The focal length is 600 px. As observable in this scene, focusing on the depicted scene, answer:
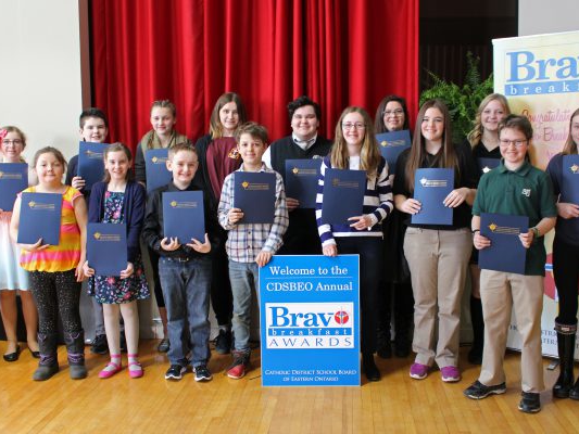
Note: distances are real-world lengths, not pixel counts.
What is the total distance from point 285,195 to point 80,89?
71.2 inches

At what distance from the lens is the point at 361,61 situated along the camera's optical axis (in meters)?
3.91

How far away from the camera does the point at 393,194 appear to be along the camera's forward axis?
10.6ft

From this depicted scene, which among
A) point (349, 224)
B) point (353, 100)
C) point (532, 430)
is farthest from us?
point (353, 100)

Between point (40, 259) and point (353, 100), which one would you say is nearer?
point (40, 259)

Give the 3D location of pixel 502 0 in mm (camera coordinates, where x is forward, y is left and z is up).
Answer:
(4068, -1463, 1489)

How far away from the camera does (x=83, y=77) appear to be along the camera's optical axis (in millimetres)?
4124

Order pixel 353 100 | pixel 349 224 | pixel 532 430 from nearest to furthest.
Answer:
pixel 532 430
pixel 349 224
pixel 353 100

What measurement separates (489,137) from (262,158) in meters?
1.30

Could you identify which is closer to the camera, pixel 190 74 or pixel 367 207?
pixel 367 207

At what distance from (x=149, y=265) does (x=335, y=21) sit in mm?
2011

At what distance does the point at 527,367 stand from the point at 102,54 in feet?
11.0

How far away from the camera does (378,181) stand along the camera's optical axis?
313cm

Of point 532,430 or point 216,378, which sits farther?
point 216,378

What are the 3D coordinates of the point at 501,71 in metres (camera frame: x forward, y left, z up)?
(3.49, -1.25, 0.86)

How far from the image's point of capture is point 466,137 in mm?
3593

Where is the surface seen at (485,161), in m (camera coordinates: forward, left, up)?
(3.22, -1.06, 0.30)

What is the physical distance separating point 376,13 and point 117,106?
1909 millimetres

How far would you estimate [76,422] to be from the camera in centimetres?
277

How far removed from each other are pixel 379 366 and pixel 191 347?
1.08m

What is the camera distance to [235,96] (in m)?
3.64

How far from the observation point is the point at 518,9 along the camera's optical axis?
3.72 metres

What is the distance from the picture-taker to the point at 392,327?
12.7ft
